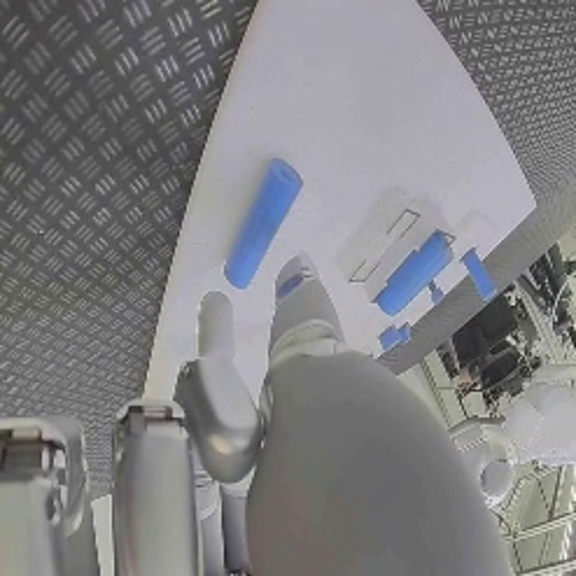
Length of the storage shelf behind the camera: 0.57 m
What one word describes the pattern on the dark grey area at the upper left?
Crosshatched
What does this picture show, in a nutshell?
It shows a grey robotic hand close to a blue cylinder on a white surface, with other blue pieces nearby.
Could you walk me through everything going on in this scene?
A robotic hand with smooth grey fingers reaches over a white surface where a blue cylinder lies. More blue pieces sit farther to the right, near some thin dark outlines on the surface. Textured grey flooring or matting surrounds it, and cluttered equipment is visible at the lower right.
what is the distance from camera to the spot at <71, 371> minus the distance to the board at <320, 89>
Measure in inches.
1.4in
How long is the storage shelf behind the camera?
The storage shelf is 0.57 m long.
